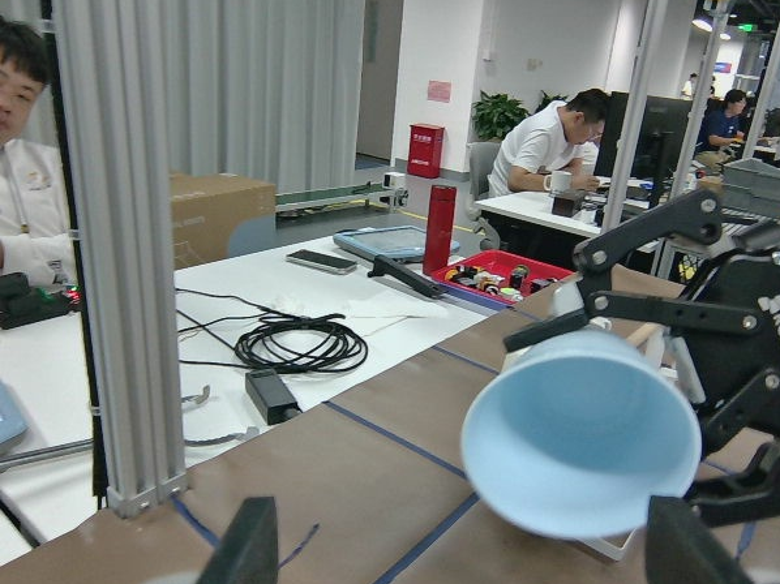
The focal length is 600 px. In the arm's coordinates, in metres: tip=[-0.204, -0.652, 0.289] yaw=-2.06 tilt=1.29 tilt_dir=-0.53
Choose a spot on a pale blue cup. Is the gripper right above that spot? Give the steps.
Pale blue cup: pixel (555, 412)
Where the gripper would land: below the picture
Error right in the picture ≈ 0.061 m
Error up in the picture ≈ 0.131 m
Picture right, in the arm's axes = (cos(yaw), sin(yaw)) = (cos(-2.06), sin(-2.06)) = (-0.470, -0.883)
Picture up, in the arm's axes = (-sin(yaw), cos(yaw)) = (0.883, -0.470)
Move = error right × picture right + error up × picture up = 0.061 × (-0.470, -0.883) + 0.131 × (0.883, -0.470) = (0.087, -0.115) m
Goal = tip + move = (-0.204, -0.652) + (0.087, -0.115) = (-0.117, -0.767) m
Distance to move = √(0.087² + (-0.115)²) = 0.144 m
Lined up (within 0.02 m)? 0.144 ≥ 0.02, so no
